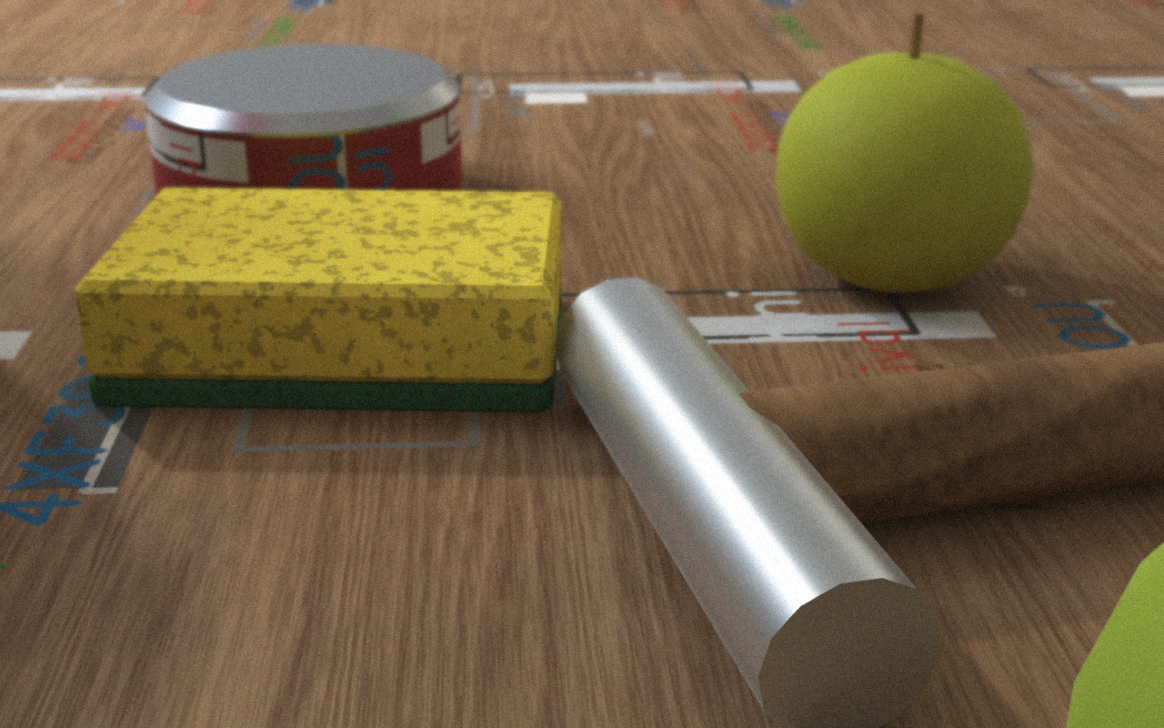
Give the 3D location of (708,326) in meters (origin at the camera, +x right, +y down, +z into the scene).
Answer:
(0.029, -0.009, 0.331)

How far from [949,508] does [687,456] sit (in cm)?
5.3

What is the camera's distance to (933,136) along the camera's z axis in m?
0.32

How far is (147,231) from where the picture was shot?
12.08 inches

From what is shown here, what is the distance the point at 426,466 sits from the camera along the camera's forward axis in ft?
0.89

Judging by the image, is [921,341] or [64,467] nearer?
[64,467]

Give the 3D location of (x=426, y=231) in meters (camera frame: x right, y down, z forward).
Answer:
(-0.033, -0.028, 0.308)

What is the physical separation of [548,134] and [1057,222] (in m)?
0.16

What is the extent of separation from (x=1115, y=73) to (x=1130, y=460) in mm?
341

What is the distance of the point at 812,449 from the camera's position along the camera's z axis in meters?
0.23

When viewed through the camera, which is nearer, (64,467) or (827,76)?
(64,467)

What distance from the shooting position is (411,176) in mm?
379

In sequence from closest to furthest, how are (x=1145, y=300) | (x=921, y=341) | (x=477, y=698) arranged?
(x=477, y=698), (x=921, y=341), (x=1145, y=300)

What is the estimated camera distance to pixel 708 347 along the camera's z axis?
0.26 meters

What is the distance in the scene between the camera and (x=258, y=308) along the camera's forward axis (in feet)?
0.92

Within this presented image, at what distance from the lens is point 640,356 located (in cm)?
25.7

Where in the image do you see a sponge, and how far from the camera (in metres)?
(328, 301), 0.281 metres

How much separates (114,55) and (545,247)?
33.4 centimetres
